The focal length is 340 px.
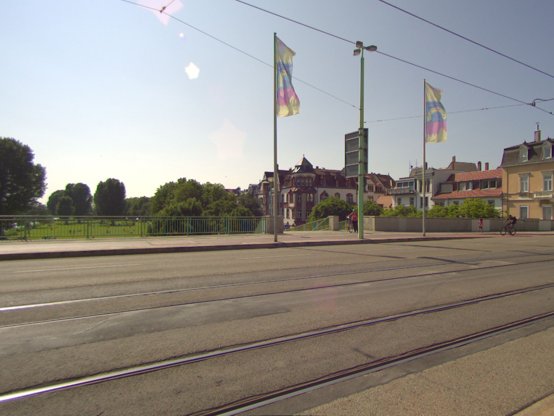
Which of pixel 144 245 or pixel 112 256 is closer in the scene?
pixel 112 256

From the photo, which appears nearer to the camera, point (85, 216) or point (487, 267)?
point (487, 267)

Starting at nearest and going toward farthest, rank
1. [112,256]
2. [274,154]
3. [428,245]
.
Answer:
[112,256], [428,245], [274,154]

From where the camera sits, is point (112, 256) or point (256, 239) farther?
point (256, 239)

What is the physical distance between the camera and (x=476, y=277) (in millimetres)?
7252

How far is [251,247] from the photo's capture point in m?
14.5

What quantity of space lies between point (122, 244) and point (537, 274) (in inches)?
530

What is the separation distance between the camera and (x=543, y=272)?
806cm

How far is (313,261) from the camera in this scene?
405 inches

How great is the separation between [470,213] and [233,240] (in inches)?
1243

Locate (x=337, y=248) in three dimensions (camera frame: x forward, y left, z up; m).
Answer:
(13.92, -2.50, -1.60)

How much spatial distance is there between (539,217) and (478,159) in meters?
47.4

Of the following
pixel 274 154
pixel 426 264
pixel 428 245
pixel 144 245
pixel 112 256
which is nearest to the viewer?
pixel 426 264

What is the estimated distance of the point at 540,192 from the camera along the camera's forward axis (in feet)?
136

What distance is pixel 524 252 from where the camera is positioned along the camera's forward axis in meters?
12.2

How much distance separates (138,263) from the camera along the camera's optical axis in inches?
381

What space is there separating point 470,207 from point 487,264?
32266 millimetres

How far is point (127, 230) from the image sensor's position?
58.9 feet

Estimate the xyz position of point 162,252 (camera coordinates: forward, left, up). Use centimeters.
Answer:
(1273, 421, -158)

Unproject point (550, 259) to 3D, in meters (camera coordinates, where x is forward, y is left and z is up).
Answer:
(10.53, -8.68, -1.55)

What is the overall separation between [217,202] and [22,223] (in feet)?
169

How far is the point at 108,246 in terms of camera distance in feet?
41.9

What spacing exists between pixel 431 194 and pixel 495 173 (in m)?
10.1
